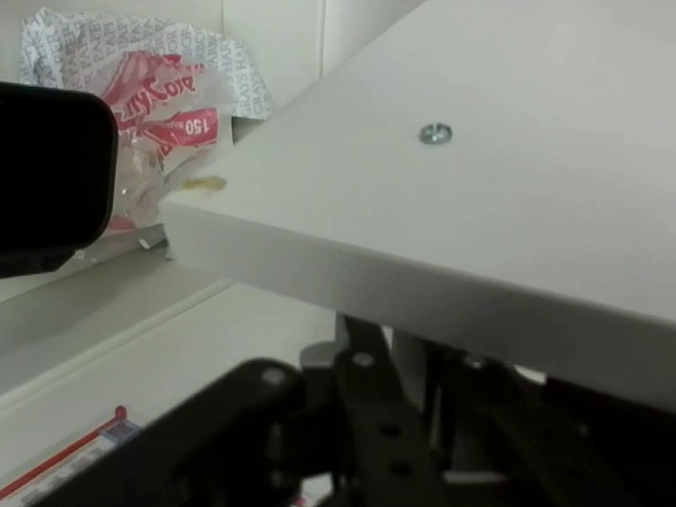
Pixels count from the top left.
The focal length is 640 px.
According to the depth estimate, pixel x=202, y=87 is 677 millimetres from the camera.
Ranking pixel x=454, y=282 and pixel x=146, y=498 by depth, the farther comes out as pixel x=454, y=282.
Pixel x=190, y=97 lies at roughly 673 millimetres from the camera.
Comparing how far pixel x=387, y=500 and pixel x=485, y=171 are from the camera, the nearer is pixel x=387, y=500.
